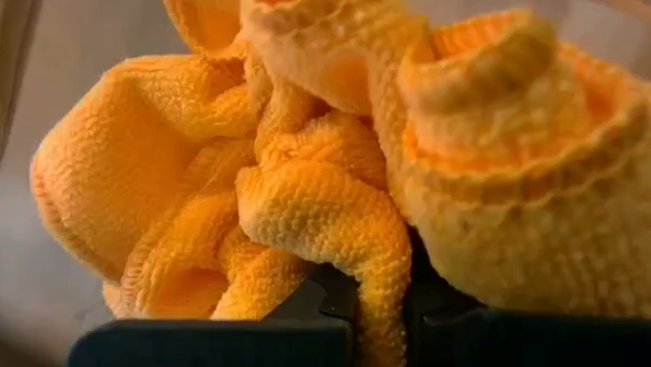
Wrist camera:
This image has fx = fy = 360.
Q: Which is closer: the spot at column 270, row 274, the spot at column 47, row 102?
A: The spot at column 270, row 274
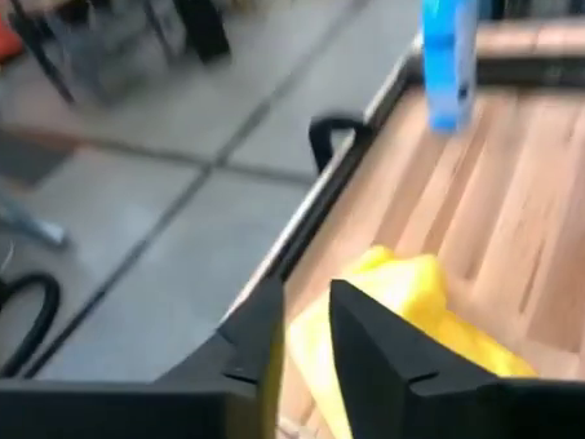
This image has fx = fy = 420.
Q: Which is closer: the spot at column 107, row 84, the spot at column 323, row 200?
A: The spot at column 323, row 200
